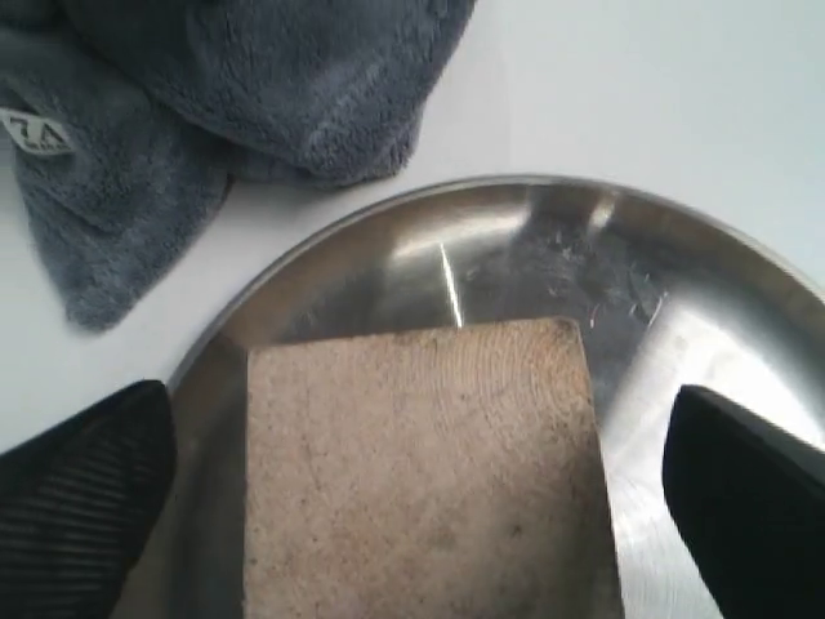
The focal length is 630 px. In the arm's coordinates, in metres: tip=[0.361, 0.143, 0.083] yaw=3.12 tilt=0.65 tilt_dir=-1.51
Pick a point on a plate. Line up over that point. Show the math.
Plate: pixel (677, 302)
Where the gripper would land: (422, 464)
Offset right in the picture ≈ 0.089 m
Offset up in the picture ≈ 0.059 m
Picture right, in the arm's axes = (cos(yaw), sin(yaw)) = (cos(3.12), sin(3.12)) = (-1.000, 0.022)
Picture up, in the arm's axes = (-sin(yaw), cos(yaw)) = (-0.022, -1.000)
Move = offset right × picture right + offset up × picture up = 0.089 × (-1.000, 0.022) + 0.059 × (-0.022, -1.000) = (-0.090, -0.057) m
New position = tip + move = (0.361, 0.143) + (-0.090, -0.057) = (0.271, 0.086) m
Length of the move = √((-0.090)² + (-0.057)²) = 0.107 m
Lined up to begin with (within 0.02 m)? 0.107 ≥ 0.02, so no
